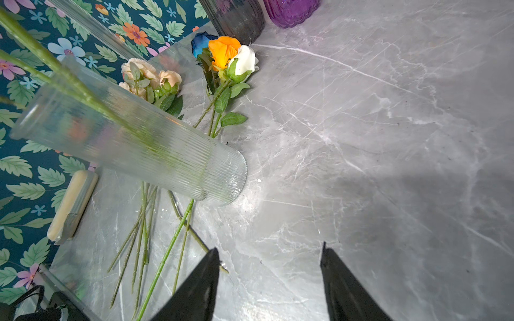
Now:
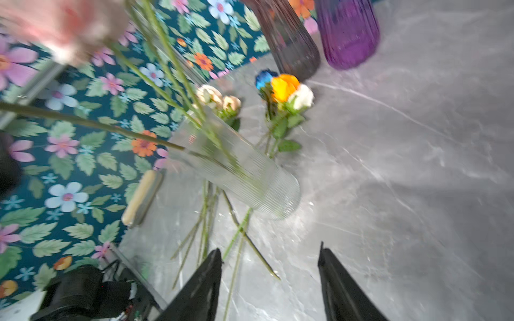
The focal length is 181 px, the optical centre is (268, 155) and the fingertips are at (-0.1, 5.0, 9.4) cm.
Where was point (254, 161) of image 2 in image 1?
[186, 142]
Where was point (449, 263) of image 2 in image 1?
[399, 222]
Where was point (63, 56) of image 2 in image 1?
out of view
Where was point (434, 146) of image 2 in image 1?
[381, 97]
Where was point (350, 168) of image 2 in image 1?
[298, 135]
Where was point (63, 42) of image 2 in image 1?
out of view
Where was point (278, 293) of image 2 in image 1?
[226, 288]
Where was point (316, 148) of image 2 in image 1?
[262, 118]
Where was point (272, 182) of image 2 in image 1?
[211, 163]
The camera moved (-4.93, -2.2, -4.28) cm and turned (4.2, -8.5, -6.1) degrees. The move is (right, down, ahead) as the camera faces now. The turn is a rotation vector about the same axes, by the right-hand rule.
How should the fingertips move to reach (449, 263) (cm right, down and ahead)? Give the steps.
Same point in image 1: (399, 222)
Lens distortion: small
With the camera's turn undone = (399, 222) rotated by (-4.2, 8.5, 6.1) degrees = (441, 265)
Disparity in x = 441 - 449 = -8 px, too small to triangulate
Depth ≈ 18.0 cm
Right of the camera ≈ 18.1 cm
Down from the camera ≈ 10.3 cm
From the fingertips = (right, down, depth) - fingertips = (18.1, 10.3, 18.0) - (-0.1, 5.0, 9.4) = (18.2, 5.3, 8.6) cm
Between the fingers? no
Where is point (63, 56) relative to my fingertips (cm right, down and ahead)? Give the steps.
Same point in image 1: out of view, so can't triangulate
Depth ≈ 13.4 cm
Right of the camera ≈ -15.3 cm
Down from the camera ≈ -6.9 cm
From the fingertips = (right, down, depth) - fingertips = (-15.3, -6.9, 13.4) - (-0.1, 5.0, 9.4) = (-15.2, -11.9, 4.0) cm
Between the fingers? no
